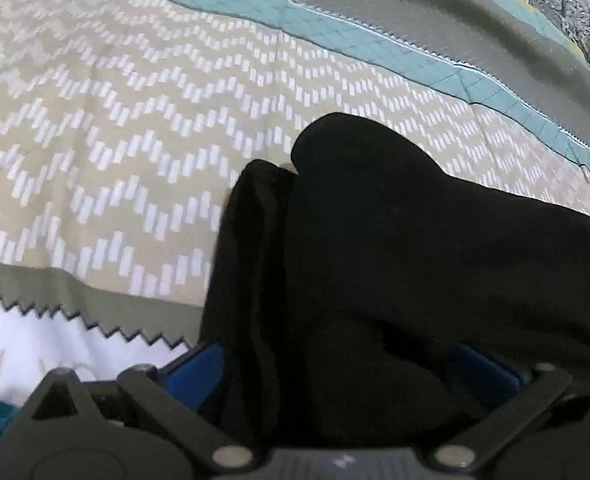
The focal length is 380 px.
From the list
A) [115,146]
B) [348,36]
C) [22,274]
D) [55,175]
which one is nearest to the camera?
[22,274]

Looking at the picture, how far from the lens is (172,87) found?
22.4cm

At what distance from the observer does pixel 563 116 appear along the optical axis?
506 mm

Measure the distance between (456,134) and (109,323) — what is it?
1.044 feet

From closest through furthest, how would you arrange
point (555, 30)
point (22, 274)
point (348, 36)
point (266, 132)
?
point (22, 274)
point (266, 132)
point (348, 36)
point (555, 30)

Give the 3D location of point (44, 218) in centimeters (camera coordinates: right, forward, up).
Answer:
(-11.9, 14.9, 1.1)

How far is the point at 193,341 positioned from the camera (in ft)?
0.498

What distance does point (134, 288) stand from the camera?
0.501ft

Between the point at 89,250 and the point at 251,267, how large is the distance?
7.6 centimetres

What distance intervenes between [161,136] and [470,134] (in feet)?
0.924

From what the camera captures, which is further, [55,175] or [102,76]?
[102,76]

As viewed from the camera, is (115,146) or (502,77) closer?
(115,146)

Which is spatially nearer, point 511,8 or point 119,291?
point 119,291

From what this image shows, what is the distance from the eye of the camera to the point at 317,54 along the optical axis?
0.311m

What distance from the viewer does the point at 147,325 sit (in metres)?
0.146

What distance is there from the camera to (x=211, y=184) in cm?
19.9

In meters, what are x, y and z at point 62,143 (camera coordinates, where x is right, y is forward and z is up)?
(-0.125, 0.169, 0.052)

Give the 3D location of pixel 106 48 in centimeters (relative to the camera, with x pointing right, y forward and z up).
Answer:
(-13.7, 21.7, 13.4)

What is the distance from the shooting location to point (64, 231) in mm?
150

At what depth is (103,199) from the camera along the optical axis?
16.7cm

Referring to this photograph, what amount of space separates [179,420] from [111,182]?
139 millimetres

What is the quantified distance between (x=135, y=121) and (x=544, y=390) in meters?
0.225

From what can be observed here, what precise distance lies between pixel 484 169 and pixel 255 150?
0.692 feet
